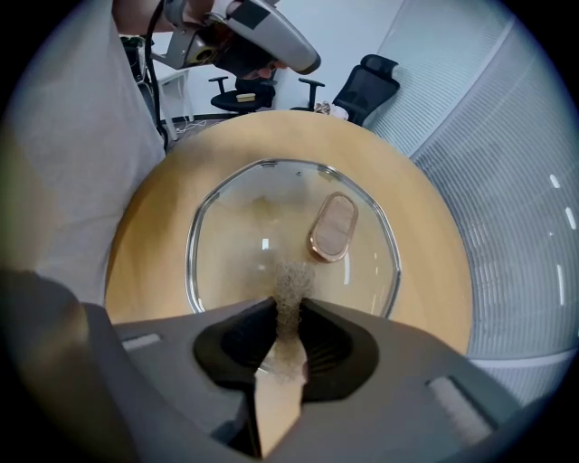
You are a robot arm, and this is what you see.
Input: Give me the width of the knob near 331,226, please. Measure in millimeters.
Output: About 35 mm.
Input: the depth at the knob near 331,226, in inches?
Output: That's 4 in.
